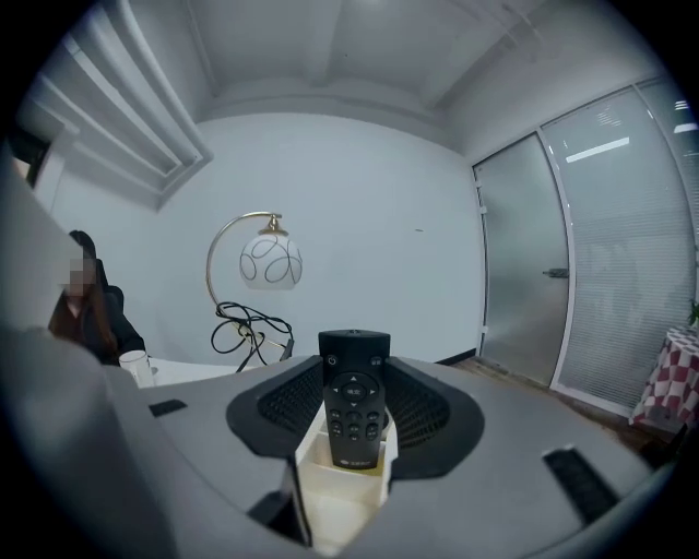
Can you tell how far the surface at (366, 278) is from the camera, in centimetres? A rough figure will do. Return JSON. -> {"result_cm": 128}
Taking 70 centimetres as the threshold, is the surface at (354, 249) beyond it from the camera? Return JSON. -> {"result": true}
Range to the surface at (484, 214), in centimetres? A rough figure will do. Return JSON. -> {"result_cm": 154}
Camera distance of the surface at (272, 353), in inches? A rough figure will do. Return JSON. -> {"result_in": 44}
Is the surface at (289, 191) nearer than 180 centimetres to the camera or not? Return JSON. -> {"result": true}
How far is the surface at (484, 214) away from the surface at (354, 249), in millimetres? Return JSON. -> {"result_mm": 1607}
